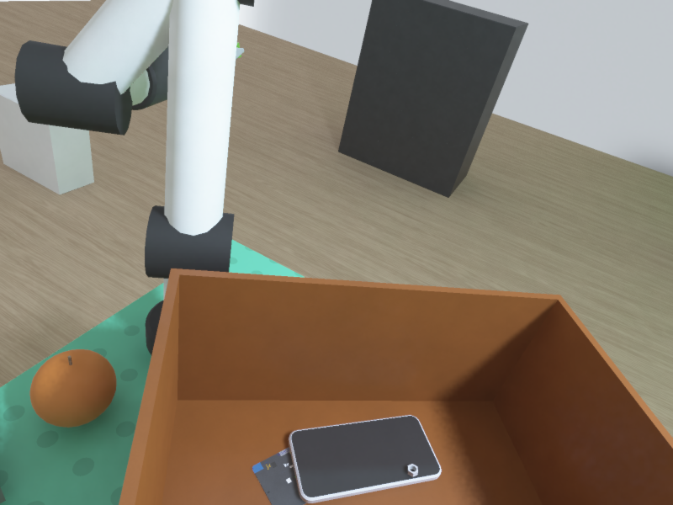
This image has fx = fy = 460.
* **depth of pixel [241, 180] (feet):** 8
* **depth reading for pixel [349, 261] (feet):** 7
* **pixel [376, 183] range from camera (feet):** 9
